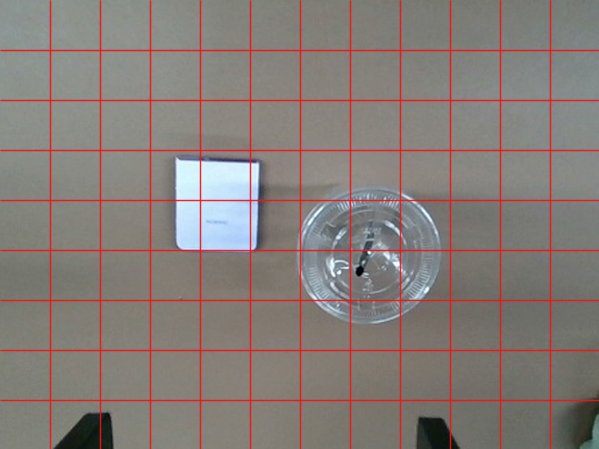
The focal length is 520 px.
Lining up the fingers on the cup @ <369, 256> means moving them 5.8 cm to the right and 2.6 cm up.
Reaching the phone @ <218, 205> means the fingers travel 6.6 cm to the left, 5.6 cm up and 32.8 cm forward.
